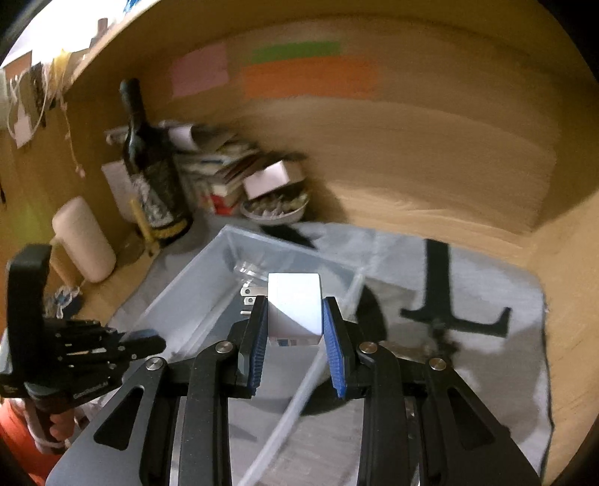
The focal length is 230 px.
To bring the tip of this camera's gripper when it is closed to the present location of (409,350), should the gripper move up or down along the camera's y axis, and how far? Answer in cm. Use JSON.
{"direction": "down", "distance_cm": 7.2}

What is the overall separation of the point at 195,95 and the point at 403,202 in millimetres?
429

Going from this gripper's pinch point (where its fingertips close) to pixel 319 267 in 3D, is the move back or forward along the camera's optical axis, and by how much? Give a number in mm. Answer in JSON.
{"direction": "forward", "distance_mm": 96}

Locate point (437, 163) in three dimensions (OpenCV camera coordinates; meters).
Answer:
(0.213, -0.126, 0.276)

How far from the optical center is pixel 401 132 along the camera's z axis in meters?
0.274

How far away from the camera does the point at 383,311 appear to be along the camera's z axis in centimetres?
24.6

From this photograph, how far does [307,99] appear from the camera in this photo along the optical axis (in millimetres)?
296

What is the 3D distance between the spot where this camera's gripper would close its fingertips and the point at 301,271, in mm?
114

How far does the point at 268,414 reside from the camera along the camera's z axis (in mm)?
172

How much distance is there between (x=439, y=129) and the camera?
0.799 feet

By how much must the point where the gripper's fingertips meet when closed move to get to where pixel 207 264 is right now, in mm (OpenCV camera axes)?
(-95, -18, 114)

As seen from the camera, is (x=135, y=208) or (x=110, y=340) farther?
(x=135, y=208)

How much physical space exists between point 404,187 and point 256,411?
357mm

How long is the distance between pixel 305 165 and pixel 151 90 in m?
0.416

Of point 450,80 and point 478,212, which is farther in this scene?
point 478,212

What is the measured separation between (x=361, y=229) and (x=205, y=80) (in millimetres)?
389

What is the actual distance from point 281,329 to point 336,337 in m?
0.037

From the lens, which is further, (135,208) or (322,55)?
(135,208)

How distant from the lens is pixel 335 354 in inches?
3.08

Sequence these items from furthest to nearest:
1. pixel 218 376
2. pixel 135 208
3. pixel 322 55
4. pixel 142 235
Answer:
pixel 142 235 → pixel 135 208 → pixel 322 55 → pixel 218 376

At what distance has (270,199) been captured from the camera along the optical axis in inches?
13.75

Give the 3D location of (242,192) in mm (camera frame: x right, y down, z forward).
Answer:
(-83, -91, 363)

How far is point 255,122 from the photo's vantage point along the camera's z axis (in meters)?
0.351

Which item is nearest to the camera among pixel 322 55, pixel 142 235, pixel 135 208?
pixel 322 55

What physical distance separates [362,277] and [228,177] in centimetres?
23.8

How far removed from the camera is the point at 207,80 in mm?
319

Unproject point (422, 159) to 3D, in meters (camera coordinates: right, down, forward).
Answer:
(0.191, -0.131, 0.284)
